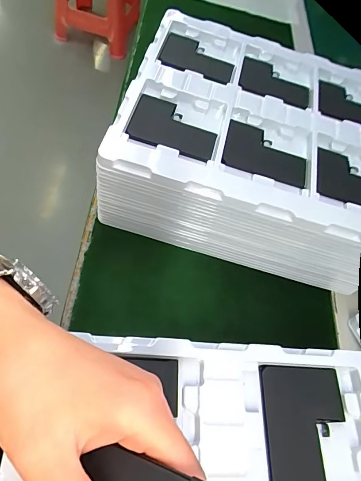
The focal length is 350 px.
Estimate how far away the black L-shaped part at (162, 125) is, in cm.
36.6
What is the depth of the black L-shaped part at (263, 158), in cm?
37.1
